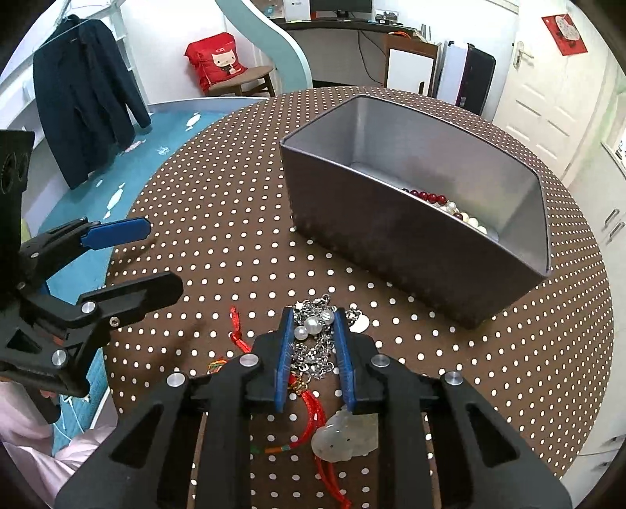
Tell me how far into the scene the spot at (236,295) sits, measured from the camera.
approximately 0.142 meters
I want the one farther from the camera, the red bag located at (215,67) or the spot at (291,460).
the red bag located at (215,67)
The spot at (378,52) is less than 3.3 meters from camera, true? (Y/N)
Y
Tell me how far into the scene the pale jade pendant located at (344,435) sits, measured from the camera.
approximately 0.089 meters
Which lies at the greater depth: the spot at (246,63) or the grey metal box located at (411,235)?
the spot at (246,63)
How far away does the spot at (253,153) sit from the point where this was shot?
approximately 0.223 meters
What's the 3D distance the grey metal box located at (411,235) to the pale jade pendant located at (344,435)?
approximately 0.098 meters
